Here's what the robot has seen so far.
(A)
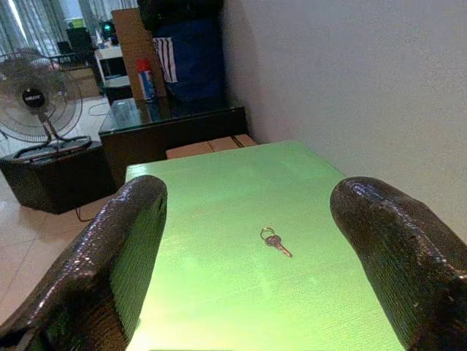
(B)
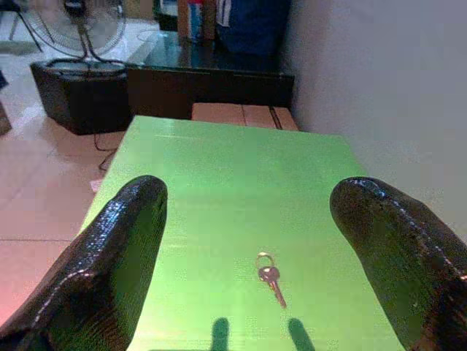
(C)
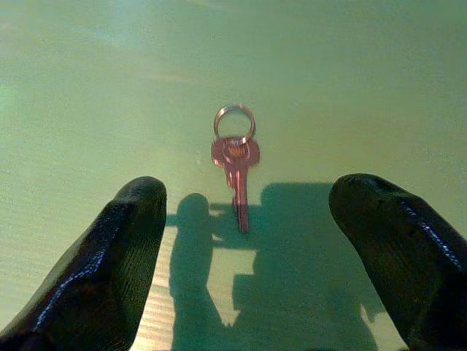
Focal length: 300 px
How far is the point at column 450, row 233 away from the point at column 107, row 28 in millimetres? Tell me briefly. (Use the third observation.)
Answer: Best guess: 183 mm.
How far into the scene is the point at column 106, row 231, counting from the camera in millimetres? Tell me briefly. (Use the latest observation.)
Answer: 66 mm.
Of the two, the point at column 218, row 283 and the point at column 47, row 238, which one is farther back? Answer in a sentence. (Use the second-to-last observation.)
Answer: The point at column 47, row 238 lies farther out.
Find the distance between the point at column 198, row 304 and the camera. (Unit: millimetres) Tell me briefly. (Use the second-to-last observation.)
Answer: 297 mm or so.
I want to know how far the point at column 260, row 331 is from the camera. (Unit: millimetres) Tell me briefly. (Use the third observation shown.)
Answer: 110 mm.
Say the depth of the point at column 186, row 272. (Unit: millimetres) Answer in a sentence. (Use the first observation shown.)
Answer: It's roughly 403 mm from the lens.
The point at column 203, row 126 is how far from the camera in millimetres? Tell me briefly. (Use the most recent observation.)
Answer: About 144 mm from the camera.
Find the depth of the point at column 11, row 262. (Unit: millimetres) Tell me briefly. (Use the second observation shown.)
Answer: Depth: 894 mm.
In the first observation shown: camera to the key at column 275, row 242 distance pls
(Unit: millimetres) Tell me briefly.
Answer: Roughly 438 mm.
